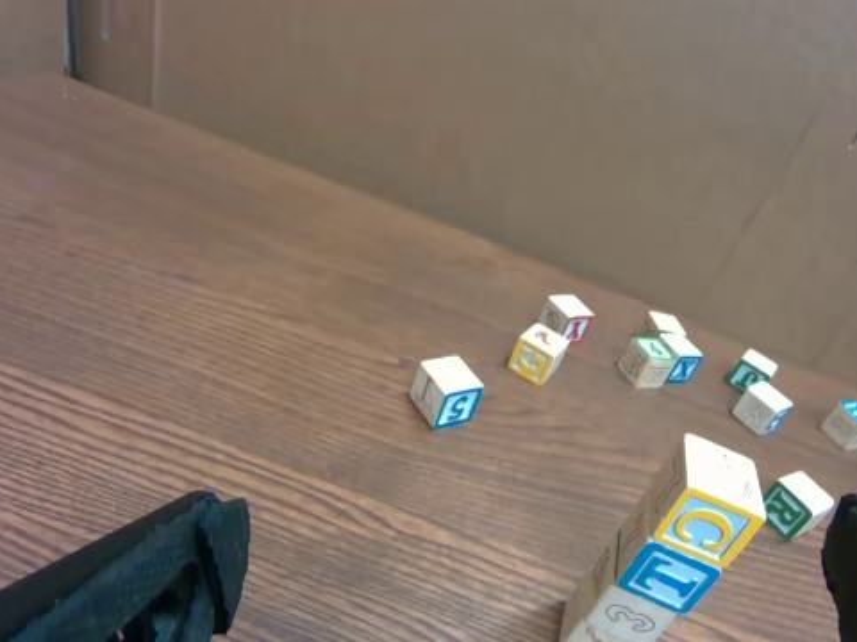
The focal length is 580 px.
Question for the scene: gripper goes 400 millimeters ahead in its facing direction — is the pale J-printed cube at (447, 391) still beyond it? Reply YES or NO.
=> NO.
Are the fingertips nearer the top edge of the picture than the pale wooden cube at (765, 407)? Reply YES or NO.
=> NO.
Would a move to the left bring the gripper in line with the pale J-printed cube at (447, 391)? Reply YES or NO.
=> YES.
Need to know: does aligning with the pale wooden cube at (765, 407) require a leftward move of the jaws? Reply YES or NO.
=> NO.
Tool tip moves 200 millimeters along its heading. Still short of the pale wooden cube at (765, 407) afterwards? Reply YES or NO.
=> YES.
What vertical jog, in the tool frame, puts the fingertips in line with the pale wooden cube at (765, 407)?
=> 198 millimeters down.
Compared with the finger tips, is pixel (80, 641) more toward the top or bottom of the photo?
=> Bottom.
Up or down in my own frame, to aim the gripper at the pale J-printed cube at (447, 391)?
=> Down.
